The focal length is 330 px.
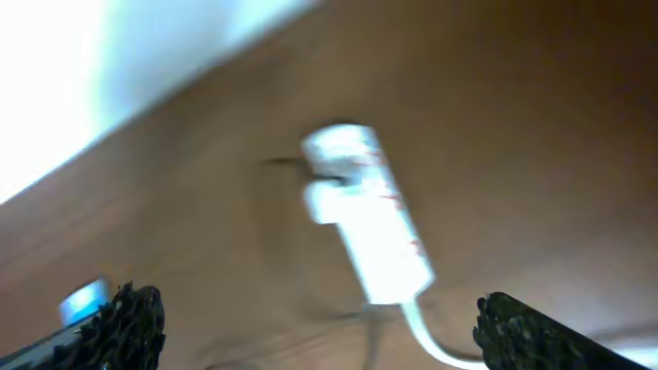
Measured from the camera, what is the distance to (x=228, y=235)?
1.511ft

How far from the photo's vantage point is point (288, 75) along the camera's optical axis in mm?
459

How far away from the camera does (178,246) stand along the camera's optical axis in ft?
1.593

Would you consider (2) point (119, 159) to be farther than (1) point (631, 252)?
Yes

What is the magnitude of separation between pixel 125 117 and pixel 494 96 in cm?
54.3

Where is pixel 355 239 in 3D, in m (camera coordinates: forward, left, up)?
(0.380, -0.033, -0.064)

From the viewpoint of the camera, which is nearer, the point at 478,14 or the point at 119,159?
the point at 478,14

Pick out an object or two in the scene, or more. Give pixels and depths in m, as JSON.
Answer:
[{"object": "blurred socket", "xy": [371, 222], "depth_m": 0.374}]

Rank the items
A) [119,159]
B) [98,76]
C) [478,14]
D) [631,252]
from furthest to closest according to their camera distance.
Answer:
[119,159], [98,76], [478,14], [631,252]

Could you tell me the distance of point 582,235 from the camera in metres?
0.334

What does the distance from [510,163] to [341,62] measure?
0.239 m

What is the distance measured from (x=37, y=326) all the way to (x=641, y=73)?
2.970 feet

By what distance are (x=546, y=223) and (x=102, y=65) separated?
55.9 cm

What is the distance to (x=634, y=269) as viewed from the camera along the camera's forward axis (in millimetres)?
319

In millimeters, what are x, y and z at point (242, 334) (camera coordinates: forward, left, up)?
(439, 111, -199)

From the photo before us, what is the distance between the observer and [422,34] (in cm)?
40.7

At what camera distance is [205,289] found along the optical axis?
463mm

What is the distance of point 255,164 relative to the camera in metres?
0.459
